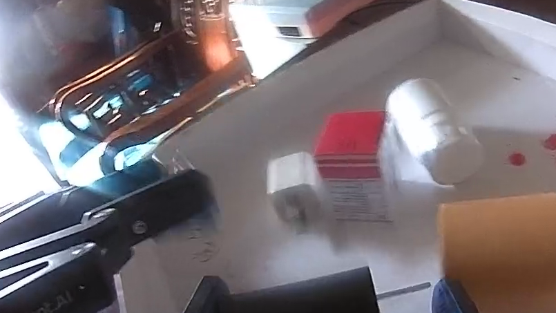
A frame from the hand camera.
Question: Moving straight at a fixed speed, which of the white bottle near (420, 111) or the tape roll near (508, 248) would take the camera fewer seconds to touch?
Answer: the tape roll

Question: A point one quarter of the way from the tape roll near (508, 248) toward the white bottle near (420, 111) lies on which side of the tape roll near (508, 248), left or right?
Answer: left

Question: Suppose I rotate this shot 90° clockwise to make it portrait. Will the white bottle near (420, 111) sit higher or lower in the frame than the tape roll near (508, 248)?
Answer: higher

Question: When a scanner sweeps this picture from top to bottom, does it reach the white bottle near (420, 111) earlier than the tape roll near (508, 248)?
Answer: yes

